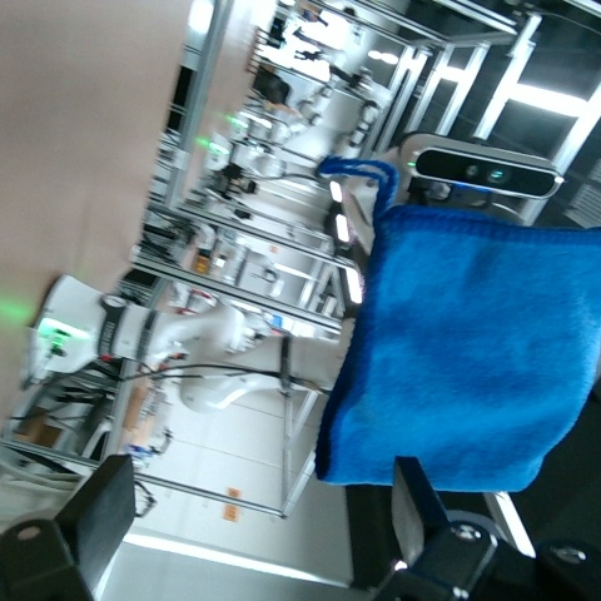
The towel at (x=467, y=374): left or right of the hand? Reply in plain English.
Horizontally, the towel at (x=467, y=374) is offset from the gripper to the right.
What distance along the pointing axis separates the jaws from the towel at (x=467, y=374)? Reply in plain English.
Along the tool axis, the towel at (x=467, y=374) sits beyond the tool tip by 0.080m.
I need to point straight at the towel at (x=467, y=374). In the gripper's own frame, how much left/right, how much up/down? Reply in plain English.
In the gripper's frame, pointing the fingers straight at the towel at (x=467, y=374) calls for a shift of 0.097m to the right and 0.021m up.
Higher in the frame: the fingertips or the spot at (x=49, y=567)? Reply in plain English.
The fingertips are higher in the frame.
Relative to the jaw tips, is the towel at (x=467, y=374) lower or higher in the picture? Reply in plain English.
In the picture, the towel at (x=467, y=374) appears higher than the jaw tips.
